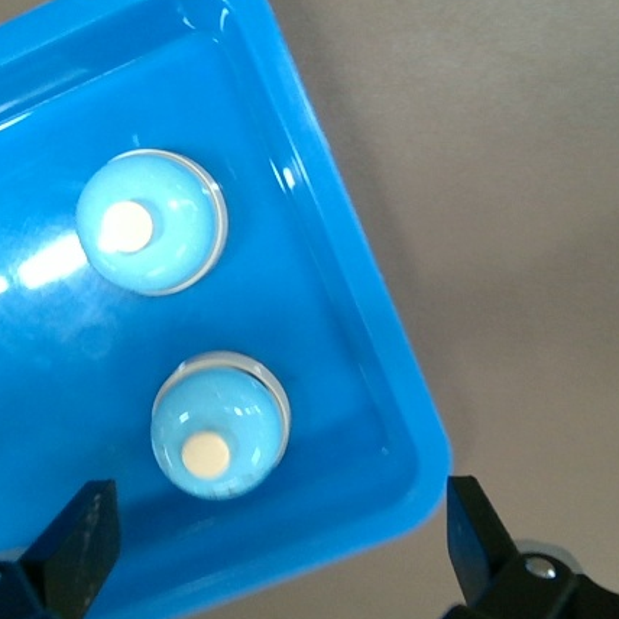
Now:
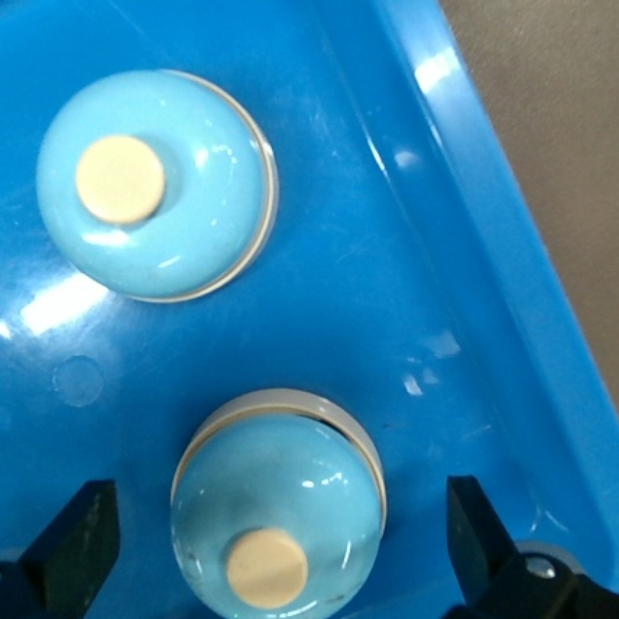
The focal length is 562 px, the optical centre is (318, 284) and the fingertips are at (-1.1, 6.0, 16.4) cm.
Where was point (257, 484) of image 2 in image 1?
[203, 408]
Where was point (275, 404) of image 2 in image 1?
[219, 360]
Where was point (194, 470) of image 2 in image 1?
[166, 398]
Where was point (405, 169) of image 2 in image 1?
[303, 210]
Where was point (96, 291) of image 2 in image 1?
[108, 283]
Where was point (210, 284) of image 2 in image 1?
[181, 284]
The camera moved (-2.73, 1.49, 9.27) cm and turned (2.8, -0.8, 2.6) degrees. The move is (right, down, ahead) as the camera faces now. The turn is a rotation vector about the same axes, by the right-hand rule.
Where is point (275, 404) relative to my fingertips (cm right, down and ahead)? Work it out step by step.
Match in image 1: (219, 360)
Lens distortion: small
With the camera's turn undone = (219, 360) rotated by (-2.8, 0.8, -2.6) degrees = (230, 392)
Disparity in x = 230 - 275 = -45 px
Pixels from centre = 230 - 318 = -88 px
Depth = (focal length * move right - pixels from centre * move ahead) / disparity = (562 * (-2.73) - (-88) * 9.27) / (-45) = (-1534.26 - (-815.76)) / (-45) = -718.5 / (-45) = 16.0 cm
Right of the camera = (x - centre x) * depth / focal length = (275 - 318) * 16.0 / 562 = -1.2 cm
Down from the camera = (y - centre y) * depth / focal length = (404 - 284) * 16.0 / 562 = 3.4 cm
Offset = (right, down, depth) - fingertips = (-1.2, 3.4, 16.0) - (-1.1, 6.0, 16.4) = (-0.1, -2.6, -0.4) cm
Is that point where the fingertips would close? no
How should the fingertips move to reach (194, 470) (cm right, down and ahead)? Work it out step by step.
Match in image 1: (166, 398)
Lens distortion: small
With the camera's turn undone = (166, 398) rotated by (-2.8, 0.8, -2.6) degrees = (179, 433)
Disparity in y = 433 - 470 = -37 px
Pixels from centre = 433 - 284 = 149 px
Depth = (focal length * move down - pixels from centre * move ahead) / disparity = (562 * 1.49 - 149 * 9.27) / (-37) = (837.38 - 1381.23) / (-37) = -543.85 / (-37) = 14.7 cm
Right of the camera = (x - centre x) * depth / focal length = (194 - 318) * 14.7 / 562 = -3.2 cm
Down from the camera = (y - centre y) * depth / focal length = (470 - 284) * 14.7 / 562 = 4.9 cm
Offset = (right, down, depth) - fingertips = (-3.2, 4.9, 14.7) - (-1.1, 6.0, 16.4) = (-2.1, -1.1, -1.7) cm
Is that point where the fingertips would close? maybe
